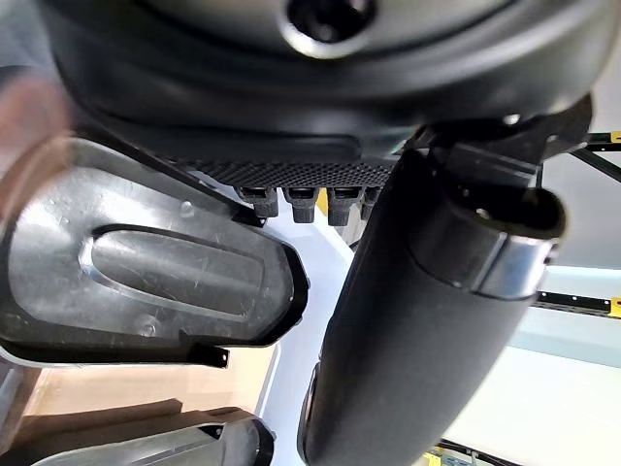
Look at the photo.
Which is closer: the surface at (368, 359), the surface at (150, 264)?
surface at (368, 359)

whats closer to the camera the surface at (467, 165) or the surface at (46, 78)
surface at (467, 165)

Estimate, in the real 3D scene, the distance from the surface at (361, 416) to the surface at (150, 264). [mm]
231

